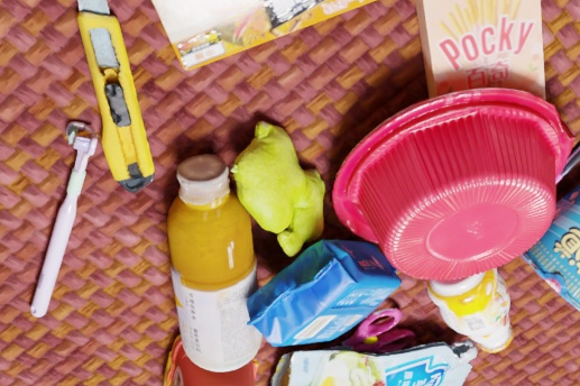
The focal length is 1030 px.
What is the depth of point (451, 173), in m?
0.764
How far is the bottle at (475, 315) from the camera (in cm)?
91.0
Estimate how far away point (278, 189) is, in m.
0.765
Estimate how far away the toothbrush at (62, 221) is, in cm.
79.0
